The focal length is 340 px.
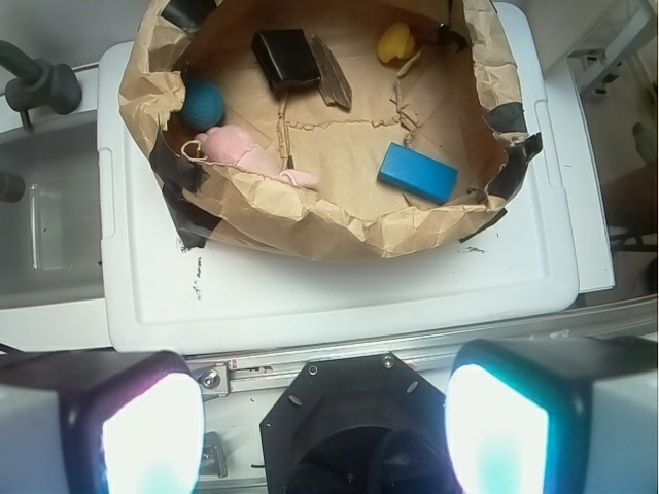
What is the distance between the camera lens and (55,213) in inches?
12.03

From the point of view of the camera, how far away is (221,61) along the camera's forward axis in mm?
300

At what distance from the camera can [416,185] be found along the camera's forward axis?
0.917 ft

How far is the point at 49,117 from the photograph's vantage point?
1.009ft

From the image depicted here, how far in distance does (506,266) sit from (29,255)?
433 millimetres

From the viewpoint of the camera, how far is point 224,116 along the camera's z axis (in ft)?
0.989

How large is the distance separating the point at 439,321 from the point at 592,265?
5.96 inches

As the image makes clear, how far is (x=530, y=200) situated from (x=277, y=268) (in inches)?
8.94

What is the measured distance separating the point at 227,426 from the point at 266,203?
19.9 centimetres

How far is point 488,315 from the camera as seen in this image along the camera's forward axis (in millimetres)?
278

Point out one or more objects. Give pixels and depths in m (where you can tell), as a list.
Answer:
- crumpled brown-paper basket (340, 232)
- flat sky-blue rectangular block (418, 172): 0.280 m
- white table (308, 298): 0.280 m

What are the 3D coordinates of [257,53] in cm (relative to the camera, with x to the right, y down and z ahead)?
(-4.7, -16.9, 28.1)

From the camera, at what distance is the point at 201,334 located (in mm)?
278

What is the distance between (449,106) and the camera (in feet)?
0.972

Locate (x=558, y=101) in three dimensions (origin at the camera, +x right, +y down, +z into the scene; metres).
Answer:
(0.227, -0.140, 0.295)
